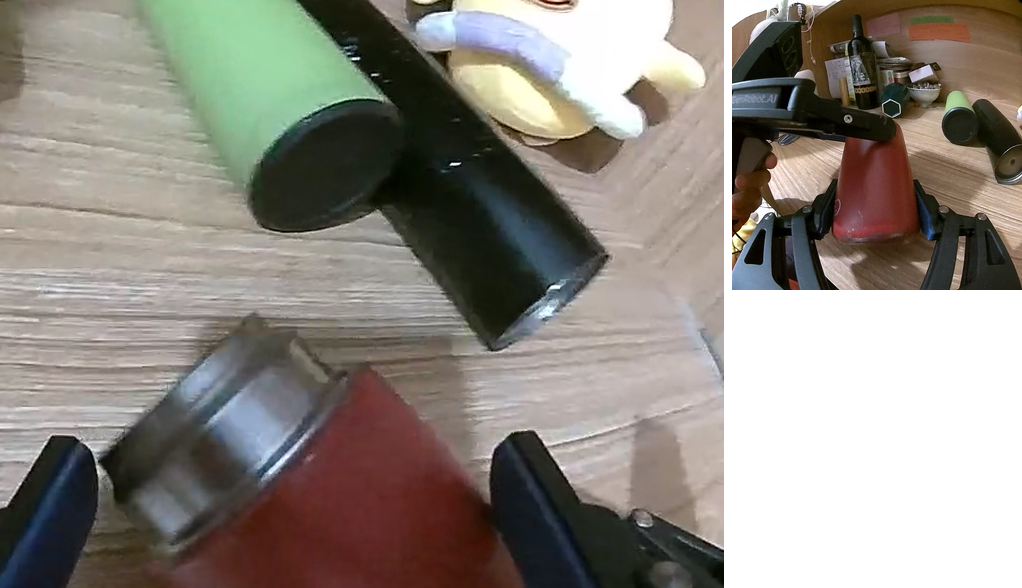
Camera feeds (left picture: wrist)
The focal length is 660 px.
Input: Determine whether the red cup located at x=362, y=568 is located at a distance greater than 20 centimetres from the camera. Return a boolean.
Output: False
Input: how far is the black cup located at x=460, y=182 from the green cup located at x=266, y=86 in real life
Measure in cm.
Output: roughly 8.6 centimetres
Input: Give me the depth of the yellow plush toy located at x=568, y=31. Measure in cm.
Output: About 39.1 centimetres from the camera.
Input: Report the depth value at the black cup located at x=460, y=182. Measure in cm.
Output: Roughly 25.9 centimetres from the viewpoint.
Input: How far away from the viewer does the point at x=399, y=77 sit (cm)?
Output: 27.7 centimetres or so.
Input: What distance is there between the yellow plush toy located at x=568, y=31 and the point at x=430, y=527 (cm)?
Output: The distance is about 37.0 centimetres.
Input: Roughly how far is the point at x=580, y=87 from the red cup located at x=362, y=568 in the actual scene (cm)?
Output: The distance is about 35.5 centimetres.
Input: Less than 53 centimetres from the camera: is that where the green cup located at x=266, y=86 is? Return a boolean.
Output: True
